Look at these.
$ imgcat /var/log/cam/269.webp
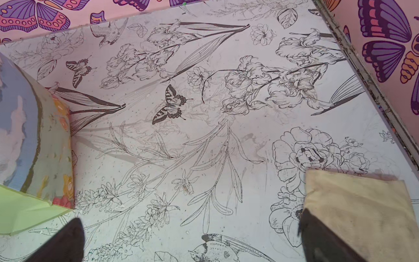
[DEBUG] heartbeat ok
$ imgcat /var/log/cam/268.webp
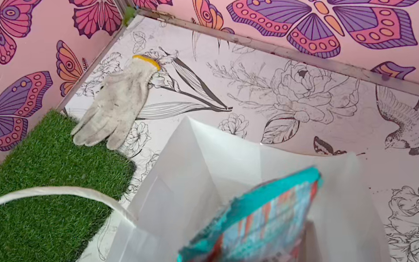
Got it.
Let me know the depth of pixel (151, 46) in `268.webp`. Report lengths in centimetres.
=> 64.3
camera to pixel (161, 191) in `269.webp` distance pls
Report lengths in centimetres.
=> 37.0
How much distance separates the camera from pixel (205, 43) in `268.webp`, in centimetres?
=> 61.4
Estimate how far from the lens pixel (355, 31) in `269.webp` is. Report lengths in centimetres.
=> 49.3
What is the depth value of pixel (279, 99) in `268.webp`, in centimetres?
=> 51.9
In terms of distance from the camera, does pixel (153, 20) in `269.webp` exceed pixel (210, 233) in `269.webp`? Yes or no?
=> yes
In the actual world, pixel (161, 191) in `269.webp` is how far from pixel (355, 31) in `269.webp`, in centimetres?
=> 51.6
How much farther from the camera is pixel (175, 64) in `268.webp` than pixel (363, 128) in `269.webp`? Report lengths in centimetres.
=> 21.6
